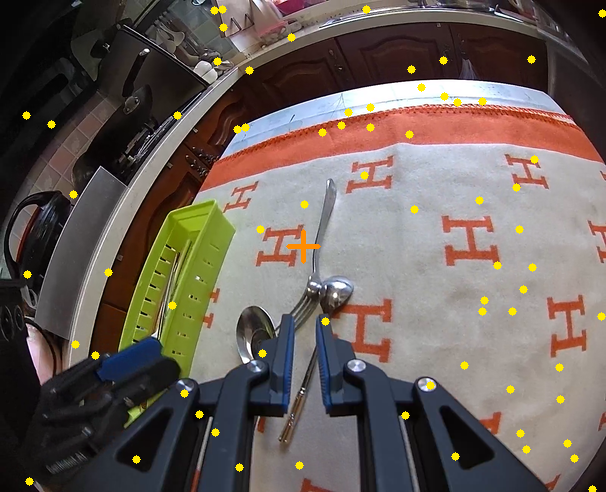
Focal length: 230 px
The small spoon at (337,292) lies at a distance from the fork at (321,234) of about 5.9 centimetres.
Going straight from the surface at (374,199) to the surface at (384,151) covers 6.7 centimetres.
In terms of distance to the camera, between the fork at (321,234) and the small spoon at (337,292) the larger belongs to the fork.
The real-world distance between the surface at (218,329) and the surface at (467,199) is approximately 26.2 centimetres.
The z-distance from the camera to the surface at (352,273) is 17.9 centimetres.
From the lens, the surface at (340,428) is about 12.8 centimetres away.
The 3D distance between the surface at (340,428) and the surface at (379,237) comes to 15.0 centimetres.
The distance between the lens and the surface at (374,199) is 20.2 centimetres.
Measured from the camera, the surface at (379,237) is 18.2 centimetres away.
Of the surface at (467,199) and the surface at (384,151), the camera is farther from the surface at (384,151).
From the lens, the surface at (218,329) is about 21.4 centimetres away.
